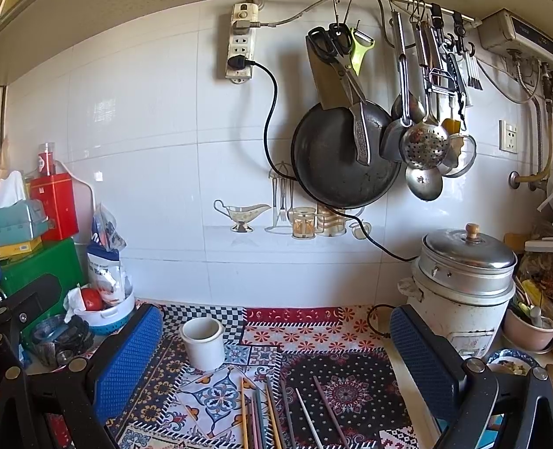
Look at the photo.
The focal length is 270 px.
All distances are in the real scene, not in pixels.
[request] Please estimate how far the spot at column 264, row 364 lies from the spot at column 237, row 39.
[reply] 72.4 cm.
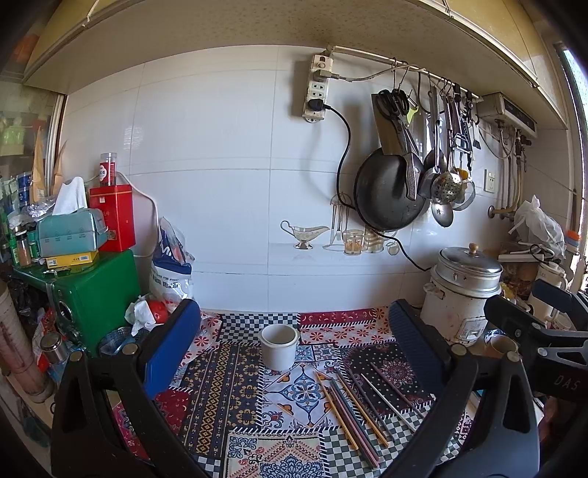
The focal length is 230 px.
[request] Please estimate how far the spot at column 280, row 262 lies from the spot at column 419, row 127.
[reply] 60.2 cm.
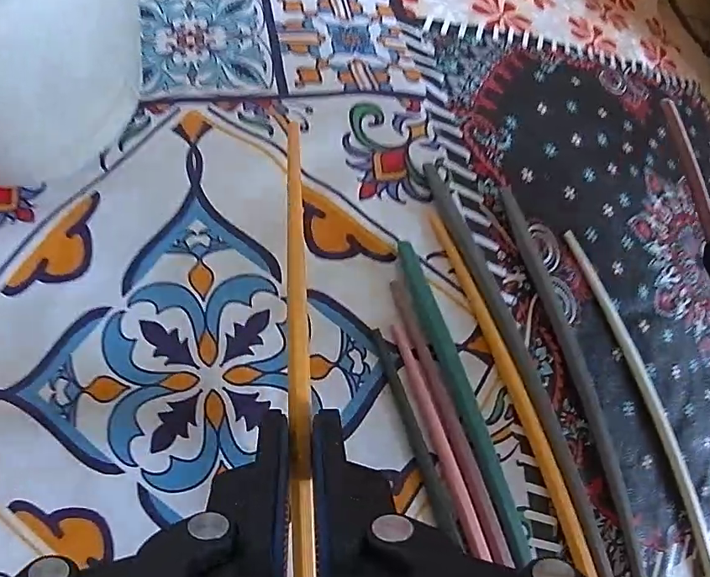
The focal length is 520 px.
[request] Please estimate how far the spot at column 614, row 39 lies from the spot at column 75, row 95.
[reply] 31.9 cm.
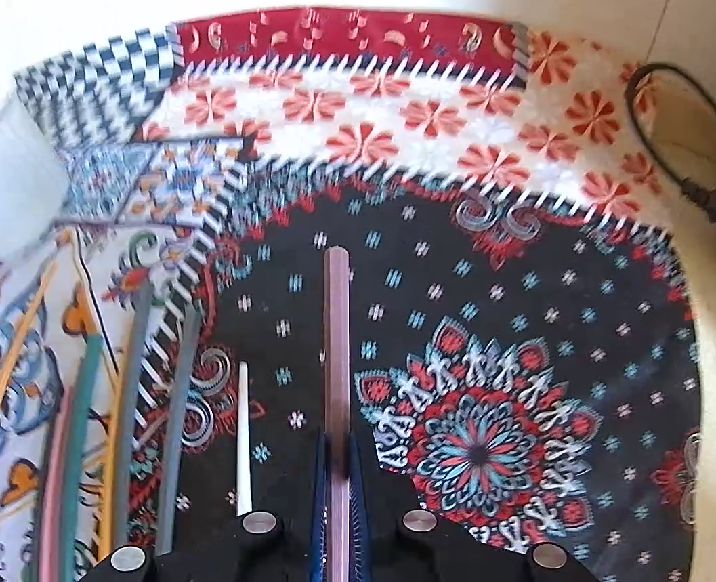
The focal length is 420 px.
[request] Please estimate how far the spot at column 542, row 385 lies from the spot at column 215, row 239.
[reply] 16.6 cm.
